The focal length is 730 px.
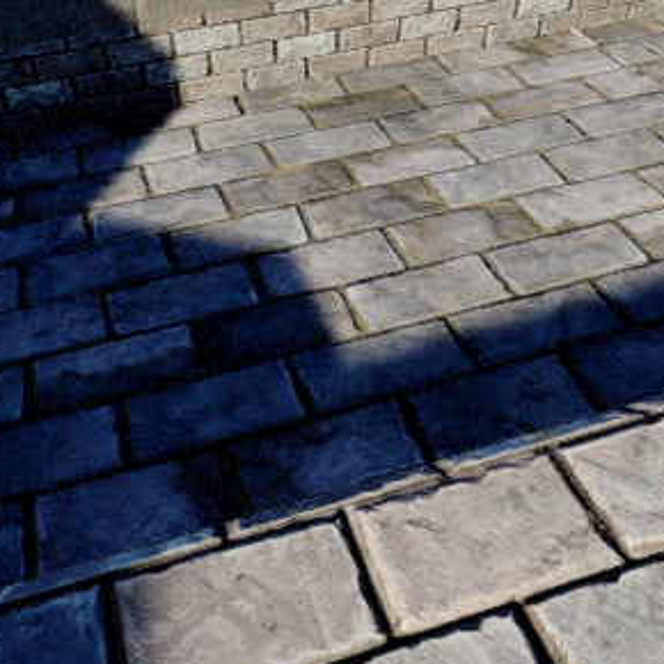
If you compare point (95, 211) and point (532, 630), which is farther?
point (95, 211)

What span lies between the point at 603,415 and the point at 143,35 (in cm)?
309

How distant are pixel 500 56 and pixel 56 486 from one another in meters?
3.48

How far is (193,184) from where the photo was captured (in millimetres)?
3465

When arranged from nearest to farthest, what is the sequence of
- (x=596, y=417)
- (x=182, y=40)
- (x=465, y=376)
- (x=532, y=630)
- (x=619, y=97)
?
1. (x=532, y=630)
2. (x=596, y=417)
3. (x=465, y=376)
4. (x=182, y=40)
5. (x=619, y=97)

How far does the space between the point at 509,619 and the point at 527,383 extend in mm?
1651

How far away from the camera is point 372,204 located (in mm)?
3396

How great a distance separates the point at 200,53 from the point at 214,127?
423 millimetres

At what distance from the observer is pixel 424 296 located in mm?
2997

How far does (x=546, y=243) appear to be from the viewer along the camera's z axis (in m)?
3.22

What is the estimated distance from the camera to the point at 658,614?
1.18 meters

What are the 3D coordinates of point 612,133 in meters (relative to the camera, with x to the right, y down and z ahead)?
(1.40, -1.03, 3.78)

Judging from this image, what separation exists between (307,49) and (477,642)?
351cm

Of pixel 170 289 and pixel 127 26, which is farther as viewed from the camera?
pixel 127 26

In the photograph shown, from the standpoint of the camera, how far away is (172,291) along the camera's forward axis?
297 cm

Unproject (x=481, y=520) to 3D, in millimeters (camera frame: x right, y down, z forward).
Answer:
(221, 274, 1258)

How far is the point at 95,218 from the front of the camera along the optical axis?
325 centimetres

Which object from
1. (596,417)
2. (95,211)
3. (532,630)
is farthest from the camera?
(95,211)

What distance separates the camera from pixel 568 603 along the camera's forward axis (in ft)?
3.89

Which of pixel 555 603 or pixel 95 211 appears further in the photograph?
pixel 95 211

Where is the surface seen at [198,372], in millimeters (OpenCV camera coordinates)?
(-504, 127, 2735)

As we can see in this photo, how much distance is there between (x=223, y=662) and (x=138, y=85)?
3.34 metres

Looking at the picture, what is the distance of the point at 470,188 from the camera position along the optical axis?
3.46 metres
